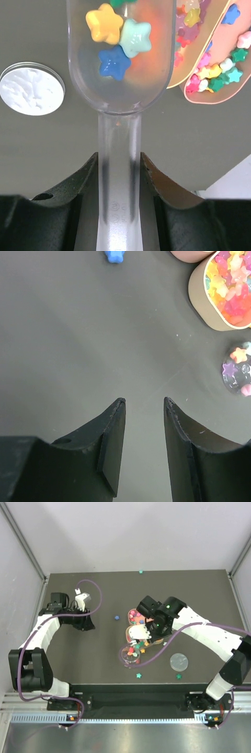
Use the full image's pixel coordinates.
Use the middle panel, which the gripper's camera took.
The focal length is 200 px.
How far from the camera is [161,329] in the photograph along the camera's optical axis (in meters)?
0.271

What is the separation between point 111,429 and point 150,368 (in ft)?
0.624

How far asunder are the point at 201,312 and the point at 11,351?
0.770 ft

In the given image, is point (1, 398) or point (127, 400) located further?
point (127, 400)

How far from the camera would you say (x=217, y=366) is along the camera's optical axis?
301 mm

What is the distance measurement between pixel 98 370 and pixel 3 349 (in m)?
0.102

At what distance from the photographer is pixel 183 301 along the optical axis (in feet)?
0.906

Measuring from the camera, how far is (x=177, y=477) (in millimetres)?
81

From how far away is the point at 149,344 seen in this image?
0.882ft

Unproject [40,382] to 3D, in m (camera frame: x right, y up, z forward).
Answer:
(-0.095, -0.007, 0.238)

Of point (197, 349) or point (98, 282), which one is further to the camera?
point (197, 349)

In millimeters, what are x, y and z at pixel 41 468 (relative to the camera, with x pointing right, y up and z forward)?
(-15, -17, 38)

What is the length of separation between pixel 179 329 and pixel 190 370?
0.199ft

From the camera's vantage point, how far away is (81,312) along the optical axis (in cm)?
24.3

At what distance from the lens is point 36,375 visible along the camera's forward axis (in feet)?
0.775

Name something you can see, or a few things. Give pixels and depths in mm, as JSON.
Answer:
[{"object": "desk", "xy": [51, 329], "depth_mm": 236}]

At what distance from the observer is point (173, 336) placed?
277 mm

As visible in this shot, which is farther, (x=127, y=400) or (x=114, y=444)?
(x=127, y=400)
